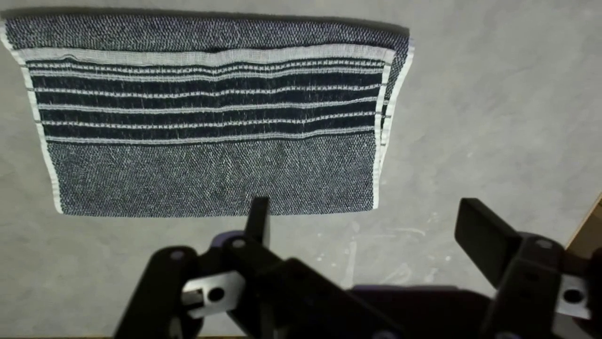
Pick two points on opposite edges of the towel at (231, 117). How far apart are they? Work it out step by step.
Real size ≈ 42.9 cm
Opposite edges: (33, 112), (390, 122)
Size in the image = √((390 - 33)² + (122 - 112)²) = 357 px
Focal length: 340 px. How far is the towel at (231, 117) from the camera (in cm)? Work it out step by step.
Depth = focal length · real size / size in the image = 340 · 42.9 / 357 = 40.9 cm
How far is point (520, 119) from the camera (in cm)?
46.5
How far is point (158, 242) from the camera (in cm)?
52.6
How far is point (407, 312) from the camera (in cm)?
8.7
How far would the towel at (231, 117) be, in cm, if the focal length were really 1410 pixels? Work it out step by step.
Depth = focal length · real size / size in the image = 1410 · 42.9 / 357 = 169.4 cm
